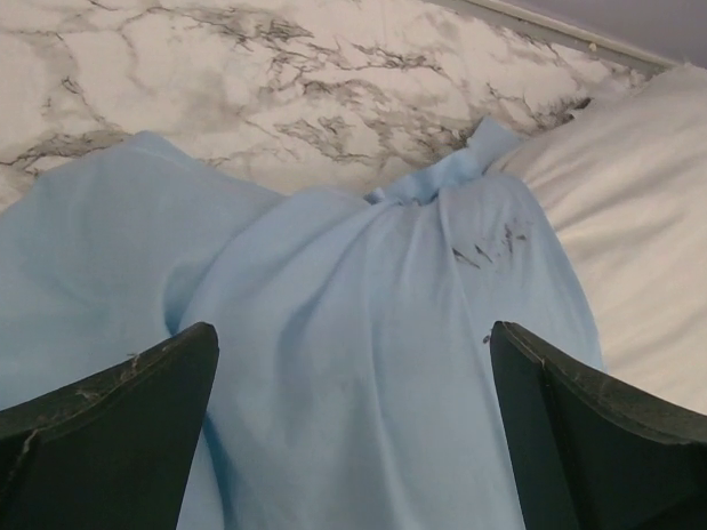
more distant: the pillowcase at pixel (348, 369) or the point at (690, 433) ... the pillowcase at pixel (348, 369)
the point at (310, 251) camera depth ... 256 mm
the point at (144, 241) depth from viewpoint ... 266 mm
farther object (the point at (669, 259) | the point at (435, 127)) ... the point at (435, 127)
